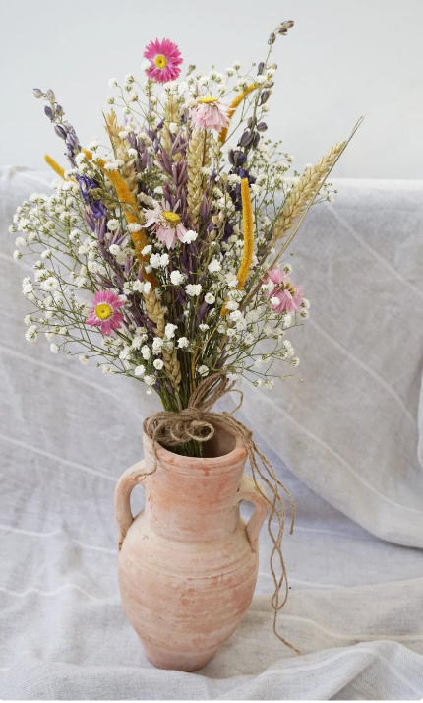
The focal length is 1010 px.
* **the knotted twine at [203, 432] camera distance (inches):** 41
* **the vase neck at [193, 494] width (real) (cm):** 9
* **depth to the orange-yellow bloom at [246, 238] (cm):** 88
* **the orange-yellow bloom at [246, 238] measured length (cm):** 12
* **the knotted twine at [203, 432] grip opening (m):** 0.12
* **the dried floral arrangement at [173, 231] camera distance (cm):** 89
